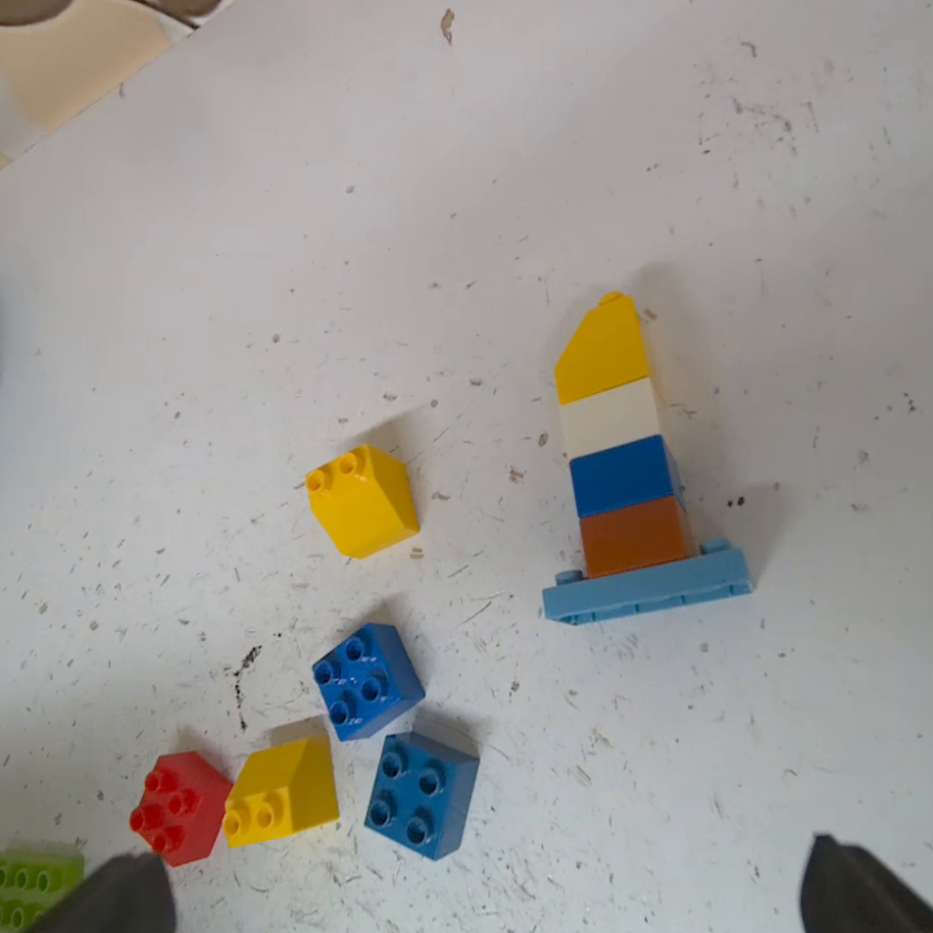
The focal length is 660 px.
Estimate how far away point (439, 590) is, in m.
0.27
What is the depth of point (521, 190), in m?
0.30
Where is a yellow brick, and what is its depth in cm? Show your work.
Position in the image: (286, 781)
Edges: (226, 806), (334, 777)
Apparent size = √((334 − 226)² + (806 − 777)²) = 112 px
Physical size ≈ 4.2 cm
Distance from the camera = focal length × physical size ÷ apparent size = 660 × 4.2 ÷ 112 = 24.8 cm
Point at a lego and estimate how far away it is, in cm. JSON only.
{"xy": [365, 674], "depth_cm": 25.6}
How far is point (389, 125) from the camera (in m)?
0.34
